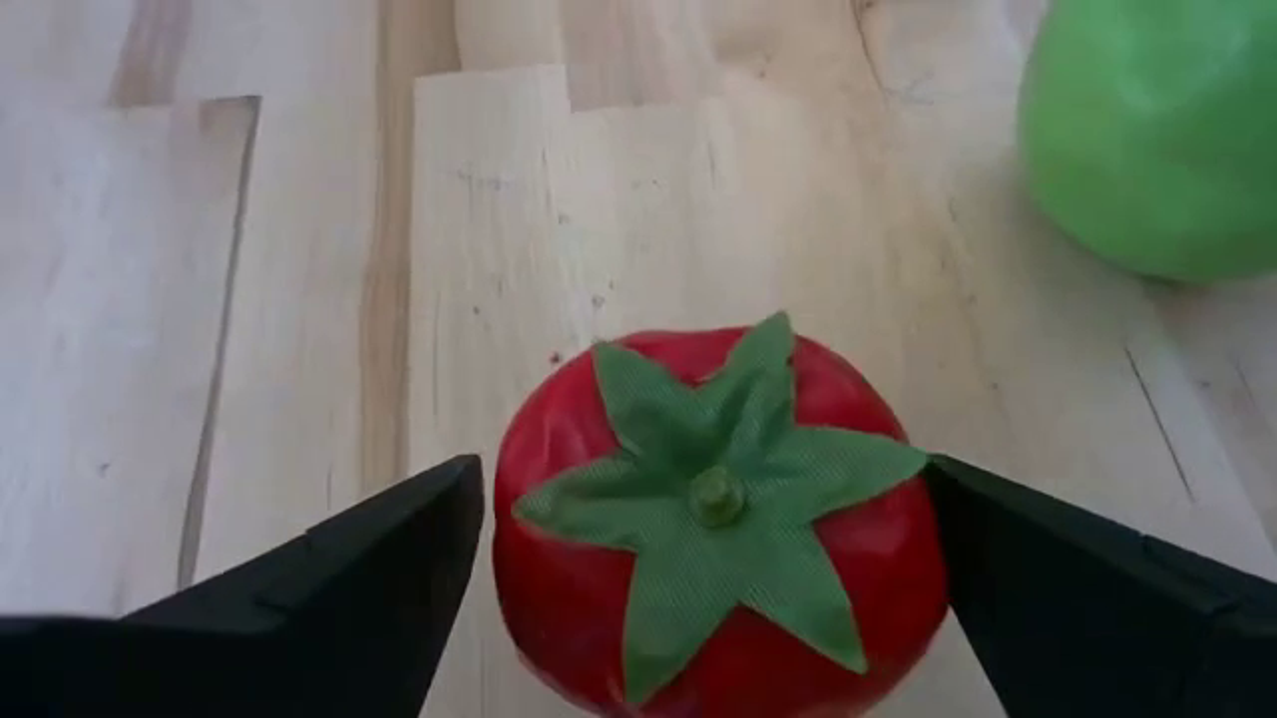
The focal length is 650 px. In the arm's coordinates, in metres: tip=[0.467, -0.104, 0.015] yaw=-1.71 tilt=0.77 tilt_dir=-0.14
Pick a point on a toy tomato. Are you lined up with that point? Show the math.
Toy tomato: at (715, 549)
Where the gripper would land, going straight down: (703, 478)
Offset right in the picture ~ -0.002 m
Offset up in the picture ~ -0.016 m
Picture right, in the arm's axes = (cos(yaw), sin(yaw)) = (cos(-1.71), sin(-1.71)) = (-0.139, -0.990)
Picture up, in the arm's axes = (-sin(yaw), cos(yaw)) = (0.990, -0.139)
Move = offset right * picture right + offset up * picture up = -0.002 * (-0.139, -0.990) + (-0.016) * (0.990, -0.139) = (-0.016, 0.004) m
Goal = tip + move = (0.467, -0.104) + (-0.016, 0.004) = (0.451, -0.100) m
Length of the move = sqrt((-0.016)**2 + 0.004**2) = 0.016 m
Lined up (within 0.02 m)? 0.016 < 0.02, so yes
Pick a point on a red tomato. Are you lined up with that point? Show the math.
Red tomato: at (755, 677)
Where the gripper would land, going straight down: (703, 478)
Offset right in the picture ~ 0.002 m
Offset up in the picture ~ -0.030 m
Picture right, in the arm's axes = (cos(yaw), sin(yaw)) = (cos(-1.71), sin(-1.71)) = (-0.139, -0.990)
Picture up, in the arm's axes = (-sin(yaw), cos(yaw)) = (0.990, -0.139)
Move = offset right * picture right + offset up * picture up = 0.002 * (-0.139, -0.990) + (-0.030) * (0.990, -0.139) = (-0.030, 0.002) m
Goal = tip + move = (0.467, -0.104) + (-0.030, 0.002) = (0.437, -0.102) m
Length of the move = sqrt((-0.030)**2 + 0.002**2) = 0.030 m
Lined up (within 0.02 m)? 0.030 >= 0.02, so no
